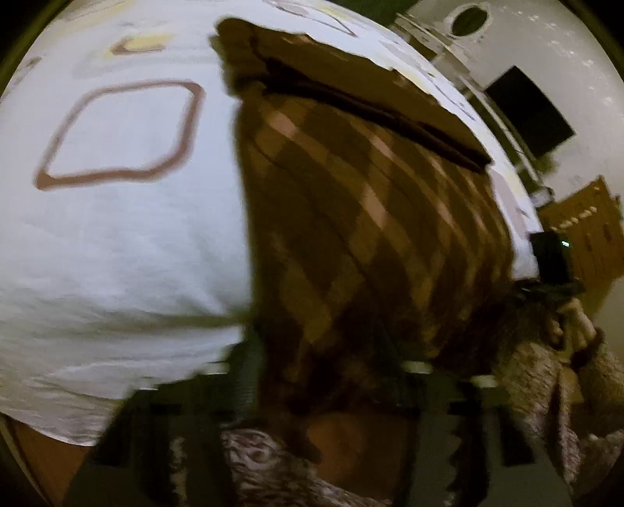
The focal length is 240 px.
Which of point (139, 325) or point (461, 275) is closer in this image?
point (139, 325)

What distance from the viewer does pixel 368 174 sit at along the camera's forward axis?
0.434 ft

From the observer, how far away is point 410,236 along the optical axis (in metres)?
0.127

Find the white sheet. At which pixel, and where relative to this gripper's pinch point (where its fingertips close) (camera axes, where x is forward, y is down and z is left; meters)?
(129,241), offset (-0.058, -0.042, 0.072)

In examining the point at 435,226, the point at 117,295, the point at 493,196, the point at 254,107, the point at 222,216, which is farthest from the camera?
the point at 493,196

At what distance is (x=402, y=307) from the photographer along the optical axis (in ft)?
0.382

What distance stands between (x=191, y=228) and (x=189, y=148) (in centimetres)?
4.4

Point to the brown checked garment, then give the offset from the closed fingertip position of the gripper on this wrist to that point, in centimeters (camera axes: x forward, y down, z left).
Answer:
(350, 187), offset (-0.9, -7.4, -1.9)

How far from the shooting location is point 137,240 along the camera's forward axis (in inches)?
2.93

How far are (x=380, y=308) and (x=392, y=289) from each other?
12mm

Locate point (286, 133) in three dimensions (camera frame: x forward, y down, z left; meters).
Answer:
(0.119, -0.071, 0.016)

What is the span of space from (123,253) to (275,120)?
106 millimetres

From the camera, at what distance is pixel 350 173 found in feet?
0.413

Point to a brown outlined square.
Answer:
[121, 133]

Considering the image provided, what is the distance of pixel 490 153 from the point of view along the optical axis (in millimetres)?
440

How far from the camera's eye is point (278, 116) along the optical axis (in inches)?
4.81

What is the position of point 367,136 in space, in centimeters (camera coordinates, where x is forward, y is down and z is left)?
(15.2, -8.9, -3.8)

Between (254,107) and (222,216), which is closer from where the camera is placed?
(222,216)

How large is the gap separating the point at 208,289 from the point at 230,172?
0.181ft

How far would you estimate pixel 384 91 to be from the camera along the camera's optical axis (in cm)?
20.1
